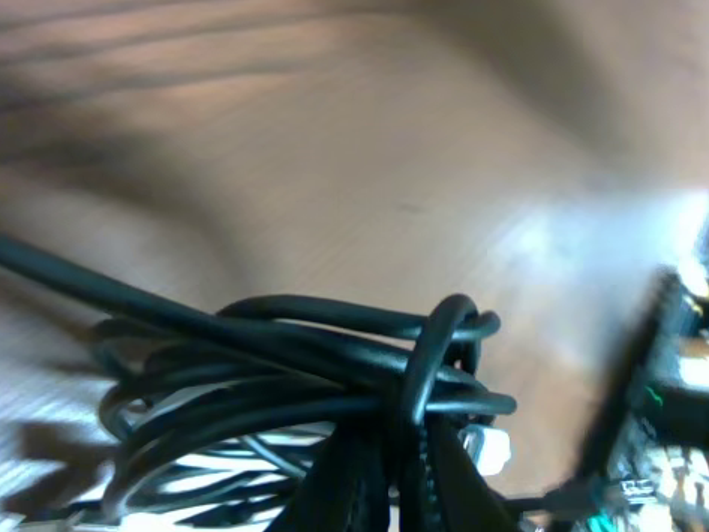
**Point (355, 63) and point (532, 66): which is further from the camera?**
point (532, 66)

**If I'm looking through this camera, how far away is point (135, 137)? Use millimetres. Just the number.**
189

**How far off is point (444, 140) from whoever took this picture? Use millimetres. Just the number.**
305

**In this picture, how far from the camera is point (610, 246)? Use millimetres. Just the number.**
473

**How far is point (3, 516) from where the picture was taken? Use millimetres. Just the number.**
162

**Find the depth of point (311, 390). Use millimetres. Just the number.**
95

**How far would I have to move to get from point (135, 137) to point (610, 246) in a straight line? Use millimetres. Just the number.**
445

